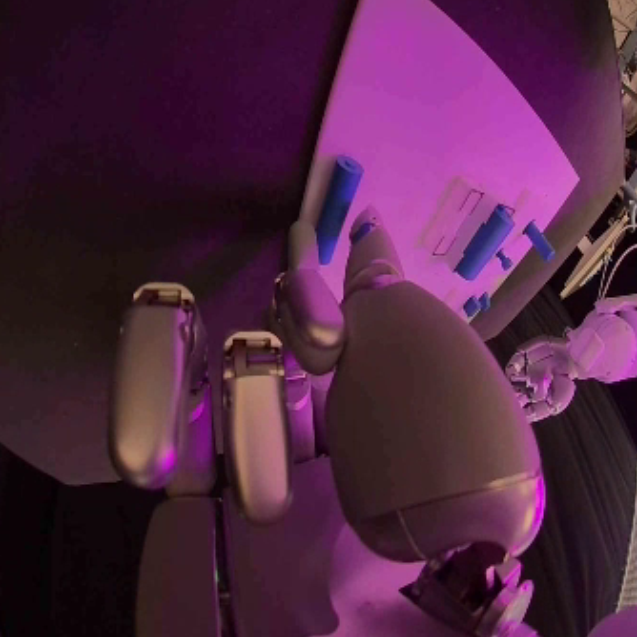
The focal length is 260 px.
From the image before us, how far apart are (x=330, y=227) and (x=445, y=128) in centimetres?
8.3

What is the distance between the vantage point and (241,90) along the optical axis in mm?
82

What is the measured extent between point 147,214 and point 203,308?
62 millimetres

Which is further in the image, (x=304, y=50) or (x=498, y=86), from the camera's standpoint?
(x=498, y=86)

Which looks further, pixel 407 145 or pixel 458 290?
pixel 458 290

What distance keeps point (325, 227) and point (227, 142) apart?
0.190 ft

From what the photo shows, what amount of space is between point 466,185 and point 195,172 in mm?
165

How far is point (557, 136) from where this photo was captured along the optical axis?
0.497ft

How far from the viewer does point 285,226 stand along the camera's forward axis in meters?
0.14

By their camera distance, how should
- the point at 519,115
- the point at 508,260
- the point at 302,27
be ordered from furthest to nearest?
the point at 508,260, the point at 519,115, the point at 302,27

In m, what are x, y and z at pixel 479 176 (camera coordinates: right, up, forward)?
(0.119, 0.086, 0.155)

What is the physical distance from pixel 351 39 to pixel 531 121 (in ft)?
0.54

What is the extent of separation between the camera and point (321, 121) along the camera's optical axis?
0.337 ft

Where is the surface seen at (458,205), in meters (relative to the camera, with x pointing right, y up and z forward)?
(0.099, 0.065, 0.158)

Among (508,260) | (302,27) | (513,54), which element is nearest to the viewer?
(302,27)

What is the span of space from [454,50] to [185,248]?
0.521 feet

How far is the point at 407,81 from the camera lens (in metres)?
0.10

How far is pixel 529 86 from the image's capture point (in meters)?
0.11

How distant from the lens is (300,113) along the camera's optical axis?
0.319ft

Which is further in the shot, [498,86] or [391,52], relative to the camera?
[498,86]

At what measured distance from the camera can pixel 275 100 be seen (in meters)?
0.09

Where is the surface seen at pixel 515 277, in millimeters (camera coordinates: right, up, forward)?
(379, 61, 399)

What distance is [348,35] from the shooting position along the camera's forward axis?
0.253 feet
